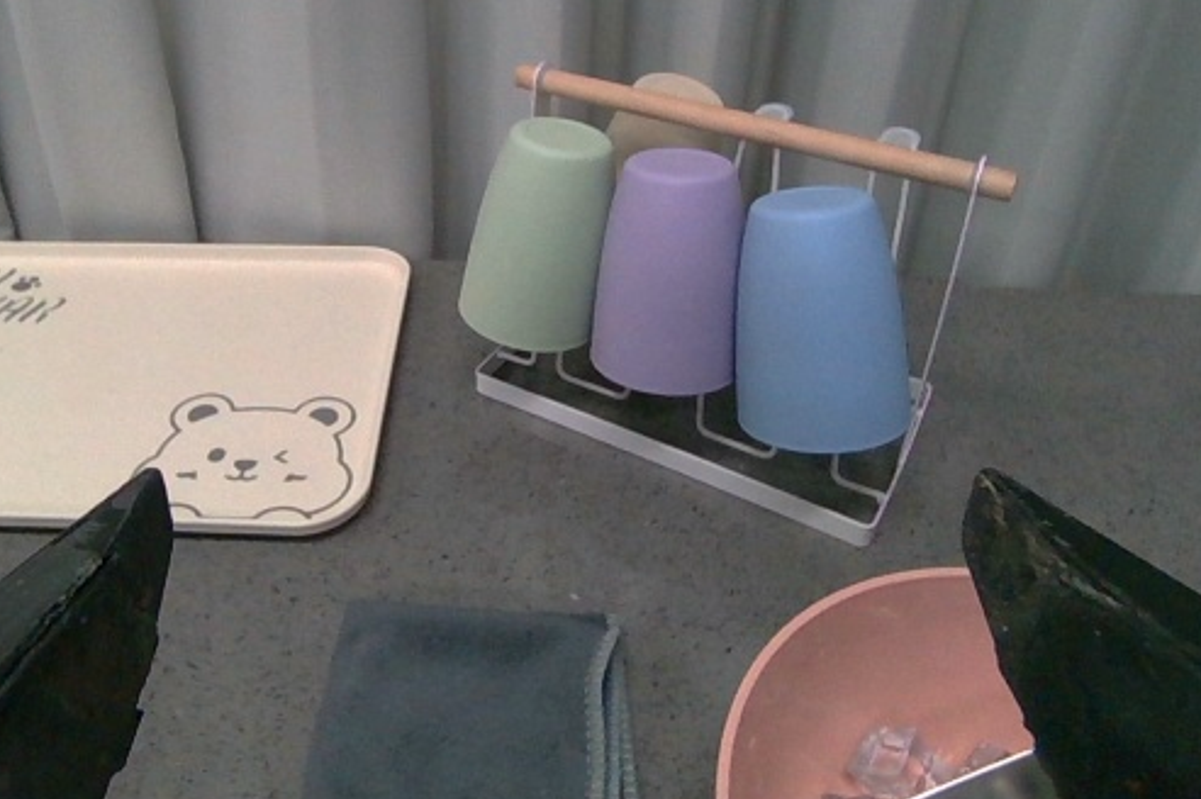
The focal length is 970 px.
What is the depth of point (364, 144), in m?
0.670
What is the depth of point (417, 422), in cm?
55.2
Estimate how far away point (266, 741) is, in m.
0.382
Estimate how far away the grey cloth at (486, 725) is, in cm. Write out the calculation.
Real size: about 12.2 cm
Opposite edges: (317, 725), (629, 725)
Size in pixels = 629 - 317 = 312 px
Depth = focal length * real size / size in pixels = 970 * 12.2 / 312 = 37.9 cm
